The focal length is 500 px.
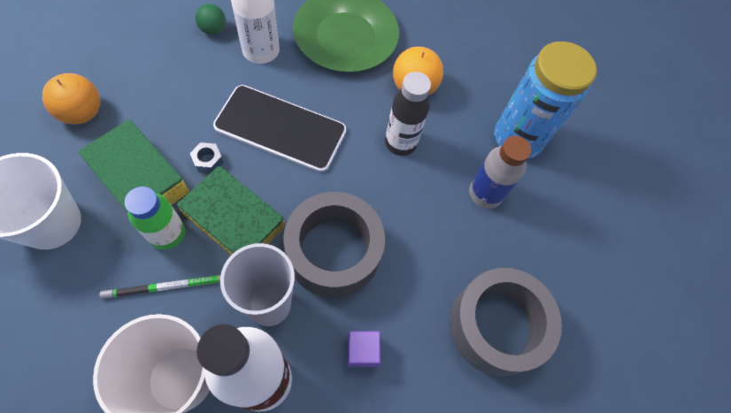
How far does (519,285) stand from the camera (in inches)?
21.18

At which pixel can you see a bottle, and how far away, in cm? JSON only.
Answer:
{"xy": [500, 172], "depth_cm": 54.9}

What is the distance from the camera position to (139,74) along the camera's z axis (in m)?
0.663

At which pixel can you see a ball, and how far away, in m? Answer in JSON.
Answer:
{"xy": [210, 19], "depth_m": 0.666}

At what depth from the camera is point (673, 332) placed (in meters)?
0.577

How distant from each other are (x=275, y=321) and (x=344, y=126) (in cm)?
26.4

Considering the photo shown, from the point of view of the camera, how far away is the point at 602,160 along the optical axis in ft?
2.180

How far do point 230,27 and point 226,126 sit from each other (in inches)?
6.62

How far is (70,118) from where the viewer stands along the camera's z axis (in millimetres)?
594

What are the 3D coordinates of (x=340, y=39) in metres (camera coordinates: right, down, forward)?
(-0.035, -0.235, 0.708)

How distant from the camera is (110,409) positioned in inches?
16.30

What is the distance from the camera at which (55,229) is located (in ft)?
1.722

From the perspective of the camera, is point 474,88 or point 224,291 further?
point 474,88

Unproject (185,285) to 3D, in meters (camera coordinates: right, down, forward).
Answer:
(-0.196, 0.086, 0.550)

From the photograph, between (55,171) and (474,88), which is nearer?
(55,171)

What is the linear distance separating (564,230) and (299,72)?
402mm

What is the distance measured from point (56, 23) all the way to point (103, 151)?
250 millimetres

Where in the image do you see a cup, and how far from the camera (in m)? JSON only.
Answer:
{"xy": [259, 283], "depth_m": 0.543}

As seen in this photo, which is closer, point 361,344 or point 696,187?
point 361,344

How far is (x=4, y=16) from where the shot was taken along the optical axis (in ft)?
2.246
